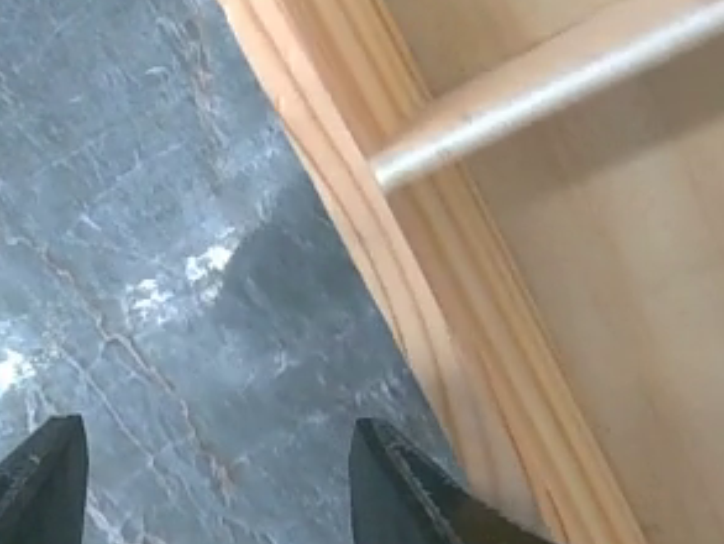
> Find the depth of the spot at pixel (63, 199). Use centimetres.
The depth is 17.3 cm.
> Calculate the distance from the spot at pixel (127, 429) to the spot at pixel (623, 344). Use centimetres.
9.4 cm or so.
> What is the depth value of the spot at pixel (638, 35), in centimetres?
That's 9.9 cm.
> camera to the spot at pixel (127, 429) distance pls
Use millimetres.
Its depth is about 186 mm.
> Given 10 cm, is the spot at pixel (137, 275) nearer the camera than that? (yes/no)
No
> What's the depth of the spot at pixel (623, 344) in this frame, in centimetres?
I'd estimate 15.6 cm.
